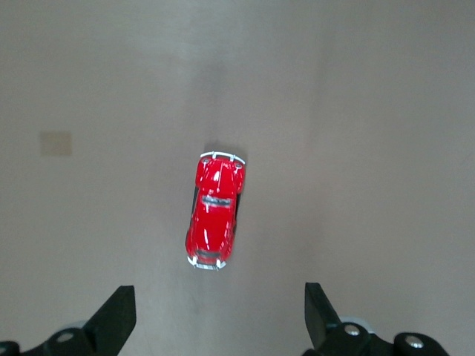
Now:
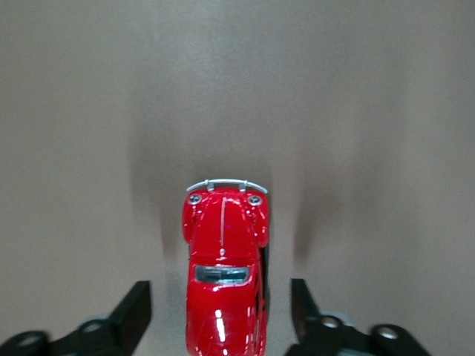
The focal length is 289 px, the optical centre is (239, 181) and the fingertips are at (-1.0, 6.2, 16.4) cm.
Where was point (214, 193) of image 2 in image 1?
[216, 159]
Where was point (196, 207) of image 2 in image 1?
[205, 166]
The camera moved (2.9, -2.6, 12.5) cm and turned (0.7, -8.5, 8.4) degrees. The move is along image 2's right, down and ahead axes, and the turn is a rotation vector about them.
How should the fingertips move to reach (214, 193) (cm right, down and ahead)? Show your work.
Same point in image 1: (216, 159)
Lens distortion: small
With the camera's turn undone = (216, 159) rotated by (-0.7, 8.5, -8.4) degrees = (256, 163)
Shift in x = 256 − 214 = 42 px
Pixels from centre = 256 − 239 = 17 px
Depth = (focal length × move right − pixels from centre × move ahead) / shift = (289 × 2.9 − 17 × 12.5) / 42 = (838.1 − 212.5) / 42 = 625.6 / 42 = 14.9 cm
Right of the camera = (x − centre x) × depth / focal length = (214 − 239) × 14.9 / 289 = -1.3 cm
Down from the camera = (y − centre y) × depth / focal length = (193 − 181) × 14.9 / 289 = 0.6 cm
Offset = (right, down, depth) − fingertips = (-1.3, 0.6, 14.9) − (-1.0, 6.2, 16.4) = (-0.3, -5.6, -1.5) cm
Would closing now pinch that exact spot? no
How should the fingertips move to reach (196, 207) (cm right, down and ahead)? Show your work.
Same point in image 1: (205, 166)
Lens distortion: small
With the camera's turn undone = (205, 166) rotated by (-0.7, 8.5, -8.4) degrees = (246, 172)
Shift in x = 246 − 196 = 50 px
Pixels from centre = 246 − 239 = 7 px
Depth = (focal length × move right − pixels from centre × move ahead) / shift = (289 × 2.9 − 7 × 12.5) / 50 = (838.1 − 87.5) / 50 = 750.6 / 50 = 15.0 cm
Right of the camera = (x − centre x) × depth / focal length = (196 − 239) × 15.0 / 289 = -2.2 cm
Down from the camera = (y − centre y) × depth / focal length = (207 − 181) × 15.0 / 289 = 1.3 cm
Offset = (right, down, depth) − fingertips = (-2.2, 1.3, 15.0) − (-1.0, 6.2, 16.4) = (-1.2, -4.9, -1.4) cm
Would closing now pinch that exact spot? no
